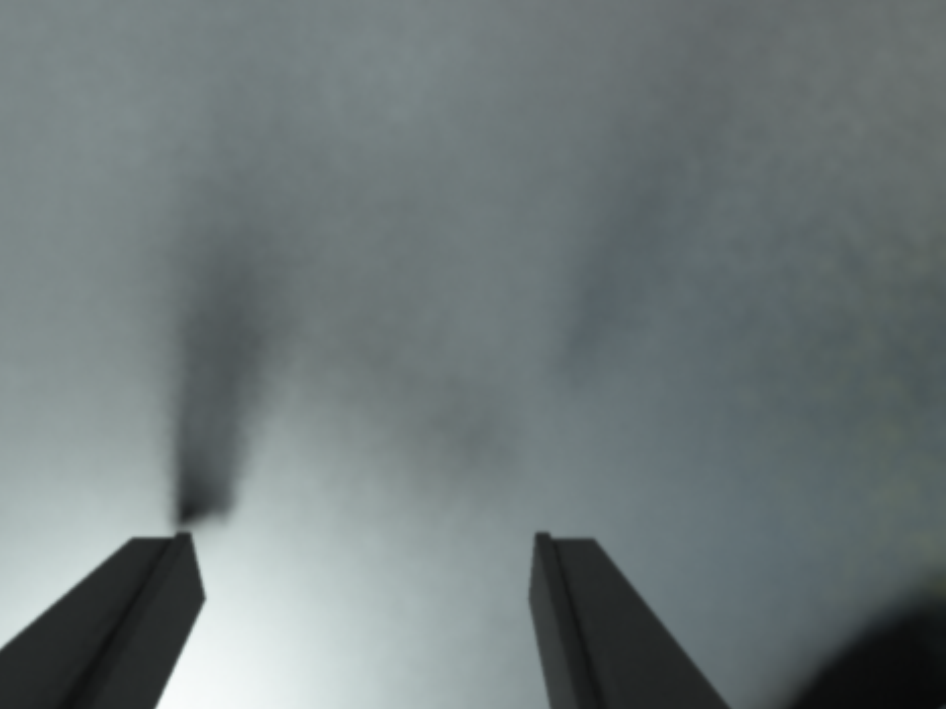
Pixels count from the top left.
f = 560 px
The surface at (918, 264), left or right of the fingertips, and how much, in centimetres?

Just about 11 centimetres right.

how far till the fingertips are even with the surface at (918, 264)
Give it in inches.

About 2 inches, forward only.

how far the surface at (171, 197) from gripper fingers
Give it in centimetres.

6 centimetres in a straight line.

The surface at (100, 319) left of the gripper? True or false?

True

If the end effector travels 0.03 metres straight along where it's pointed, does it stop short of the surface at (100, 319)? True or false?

False

